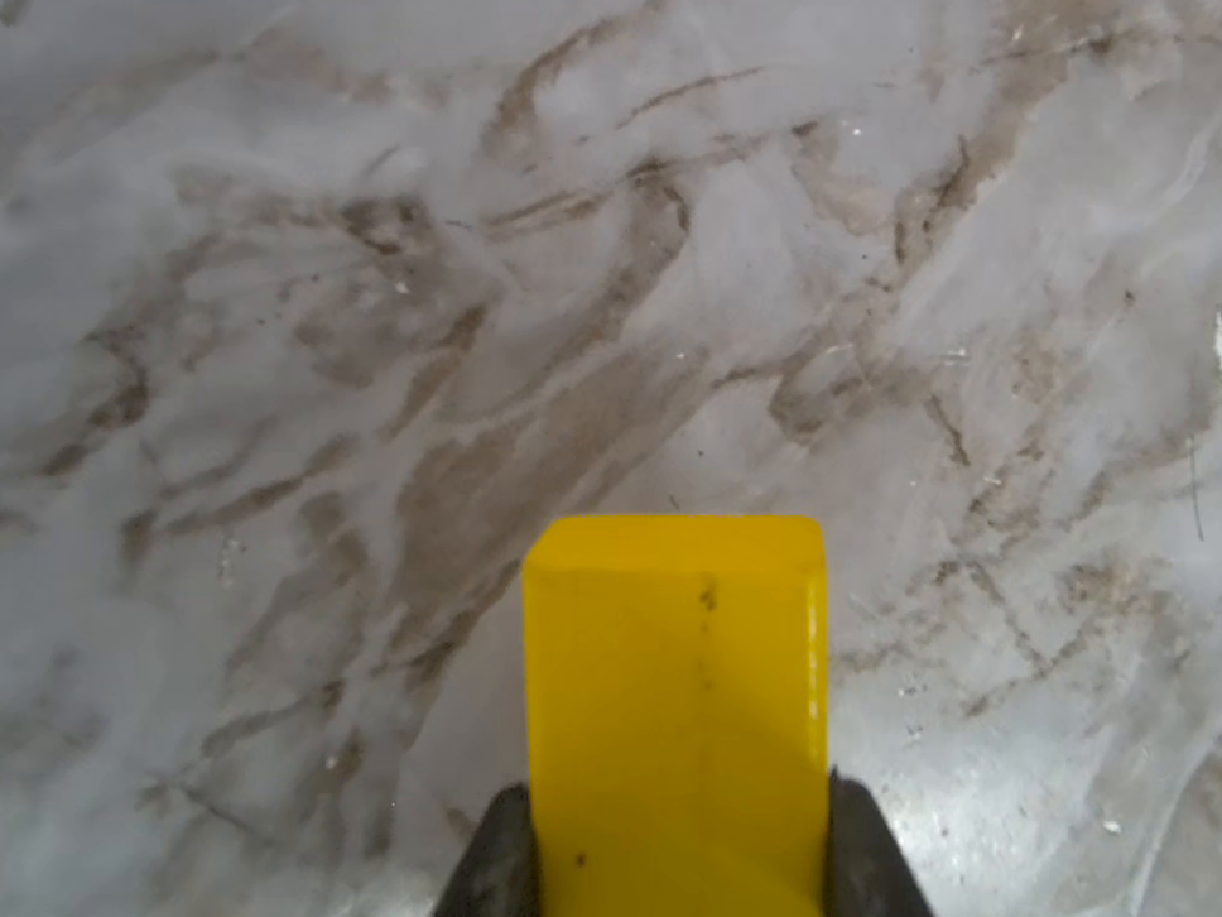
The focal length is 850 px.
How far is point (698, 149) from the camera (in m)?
0.117
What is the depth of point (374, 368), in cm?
11.0
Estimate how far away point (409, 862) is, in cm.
11.0
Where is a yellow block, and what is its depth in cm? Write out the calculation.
Position in the image: (669, 610)
Opposite edges: (531, 798), (827, 795)
Size in pixels = sqrt((827 - 531)^2 + (798 - 795)^2) = 296 px
Physical size: about 2.8 cm
Distance from the camera = focal length * physical size / size in pixels = 850 * 2.8 / 296 = 8.0 cm
